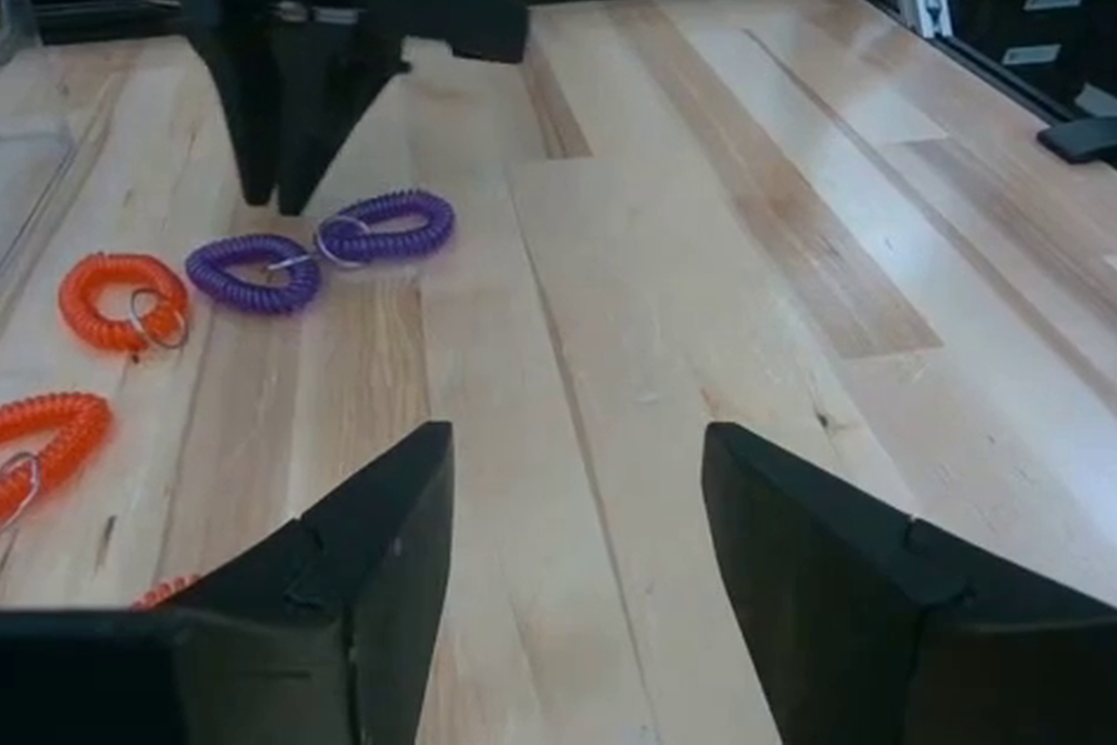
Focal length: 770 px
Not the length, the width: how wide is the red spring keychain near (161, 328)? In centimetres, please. roughly 4.7 centimetres
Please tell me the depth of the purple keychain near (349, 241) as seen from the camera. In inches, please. 12.2 inches, roughly.
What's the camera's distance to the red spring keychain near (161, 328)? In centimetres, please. Roughly 27.5 centimetres.
